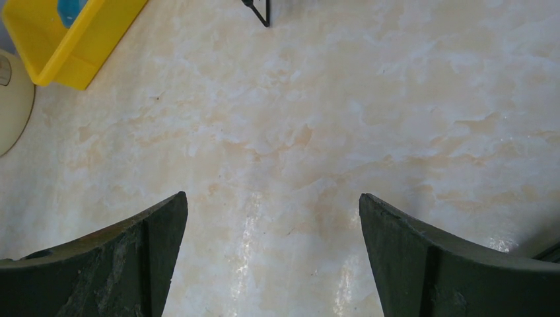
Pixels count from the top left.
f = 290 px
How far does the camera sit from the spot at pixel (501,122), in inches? 8.1
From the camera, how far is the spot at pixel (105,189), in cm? 37.7
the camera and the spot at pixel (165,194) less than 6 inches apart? no
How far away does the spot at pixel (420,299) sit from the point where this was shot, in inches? 3.4
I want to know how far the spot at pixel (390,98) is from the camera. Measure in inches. 9.6
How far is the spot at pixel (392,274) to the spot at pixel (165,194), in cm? 28.4
